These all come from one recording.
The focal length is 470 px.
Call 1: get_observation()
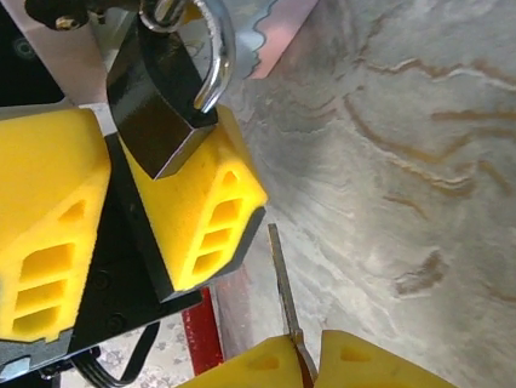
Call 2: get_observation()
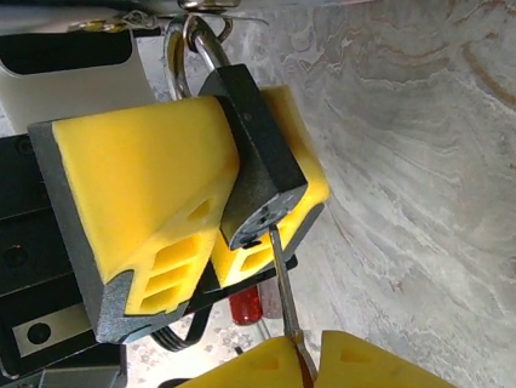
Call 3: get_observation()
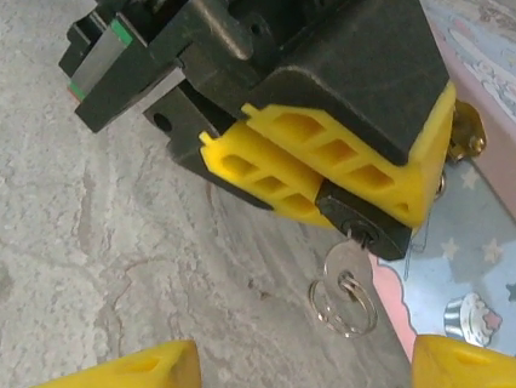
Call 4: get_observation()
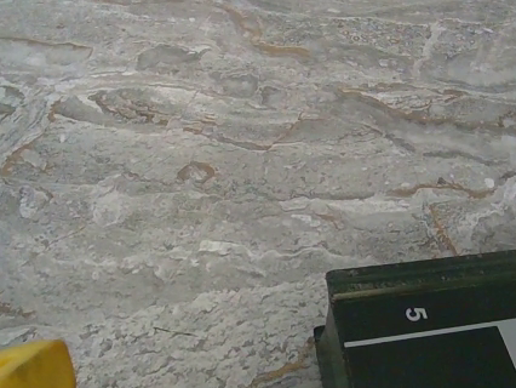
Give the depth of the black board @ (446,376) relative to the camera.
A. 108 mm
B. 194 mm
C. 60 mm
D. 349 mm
A.
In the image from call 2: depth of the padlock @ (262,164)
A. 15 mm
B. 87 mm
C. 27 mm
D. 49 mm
B.
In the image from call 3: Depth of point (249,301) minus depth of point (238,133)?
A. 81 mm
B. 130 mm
A.
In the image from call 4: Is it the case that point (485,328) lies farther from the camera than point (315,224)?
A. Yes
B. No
B.
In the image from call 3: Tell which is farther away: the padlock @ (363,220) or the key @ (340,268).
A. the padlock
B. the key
B.
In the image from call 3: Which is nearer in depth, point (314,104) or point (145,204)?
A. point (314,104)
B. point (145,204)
A.
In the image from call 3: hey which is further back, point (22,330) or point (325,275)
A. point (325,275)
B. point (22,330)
A.
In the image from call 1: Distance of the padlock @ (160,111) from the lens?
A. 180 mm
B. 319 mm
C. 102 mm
C.
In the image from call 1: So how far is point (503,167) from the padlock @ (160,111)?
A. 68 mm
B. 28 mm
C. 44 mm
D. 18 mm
A.
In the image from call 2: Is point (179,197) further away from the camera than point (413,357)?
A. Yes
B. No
B.
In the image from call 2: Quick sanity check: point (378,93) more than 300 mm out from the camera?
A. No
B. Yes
A.
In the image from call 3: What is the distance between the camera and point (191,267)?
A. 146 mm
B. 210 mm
B.
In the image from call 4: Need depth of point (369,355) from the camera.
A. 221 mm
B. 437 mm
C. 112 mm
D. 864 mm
C.
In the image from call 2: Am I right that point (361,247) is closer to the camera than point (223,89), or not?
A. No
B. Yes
A.
